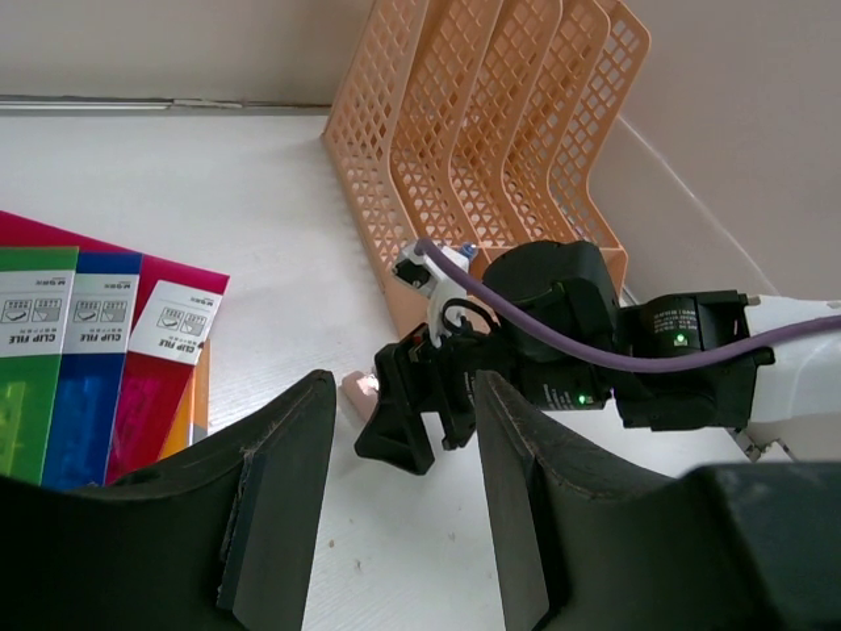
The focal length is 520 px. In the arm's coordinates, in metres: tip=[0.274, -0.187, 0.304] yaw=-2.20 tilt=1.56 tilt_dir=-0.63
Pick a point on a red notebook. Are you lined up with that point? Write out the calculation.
Red notebook: at (155, 381)
Where the gripper would land if lowered straight down: (239, 585)
Error right in the image ≈ -0.093 m
Error up in the image ≈ 0.125 m
Image right, in the arm's axes = (cos(yaw), sin(yaw)) = (cos(-2.20), sin(-2.20)) = (-0.589, -0.808)
Image up, in the arm's axes = (-sin(yaw), cos(yaw)) = (0.808, -0.589)
Move = error right × image right + error up × image up = -0.093 × (-0.589, -0.808) + 0.125 × (0.808, -0.589) = (0.156, 0.002) m
Target = tip + move = (0.274, -0.187) + (0.156, 0.002) = (0.430, -0.185) m
Distance to move = √(0.156² + 0.002²) = 0.156 m
Lined up (within 0.02 m)? 0.156 ≥ 0.02, so no
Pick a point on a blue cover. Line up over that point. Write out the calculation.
Blue cover: at (88, 377)
Where the gripper would land if lowered straight down: (239, 585)
Error right in the image ≈ -0.134 m
Error up in the image ≈ 0.111 m
Image right, in the arm's axes = (cos(yaw), sin(yaw)) = (cos(-2.20), sin(-2.20)) = (-0.589, -0.808)
Image up, in the arm's axes = (-sin(yaw), cos(yaw)) = (0.808, -0.589)
Move = error right × image right + error up × image up = -0.134 × (-0.589, -0.808) + 0.111 × (0.808, -0.589) = (0.169, 0.043) m
Target = tip + move = (0.274, -0.187) + (0.169, 0.043) = (0.443, -0.144) m
Distance to move = √(0.169² + 0.043²) = 0.174 m
Lined up already (within 0.02 m)? 0.174 ≥ 0.02, so no
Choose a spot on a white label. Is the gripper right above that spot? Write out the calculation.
White label: at (176, 318)
Where the gripper would land if lowered straight down: (239, 585)
Error right in the image ≈ -0.095 m
Error up in the image ≈ 0.181 m
Image right, in the arm's axes = (cos(yaw), sin(yaw)) = (cos(-2.20), sin(-2.20)) = (-0.589, -0.808)
Image up, in the arm's axes = (-sin(yaw), cos(yaw)) = (0.808, -0.589)
Move = error right × image right + error up × image up = -0.095 × (-0.589, -0.808) + 0.181 × (0.808, -0.589) = (0.202, -0.030) m
Target = tip + move = (0.274, -0.187) + (0.202, -0.030) = (0.476, -0.217) m
Distance to move = √(0.202² + (-0.030)²) = 0.204 m
Lined up (within 0.02 m)? 0.204 ≥ 0.02, so no
